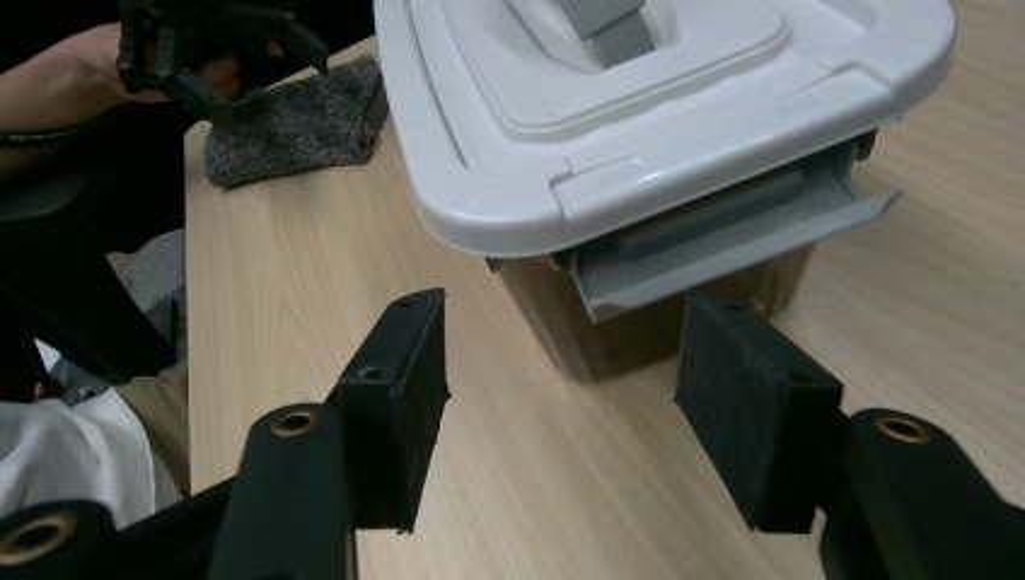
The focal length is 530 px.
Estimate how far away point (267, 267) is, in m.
0.382
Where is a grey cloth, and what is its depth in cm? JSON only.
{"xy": [308, 124], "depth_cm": 43.4}
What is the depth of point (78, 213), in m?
0.432
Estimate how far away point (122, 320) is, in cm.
56.1
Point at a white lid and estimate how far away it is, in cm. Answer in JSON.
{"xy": [559, 146], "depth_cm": 16.6}
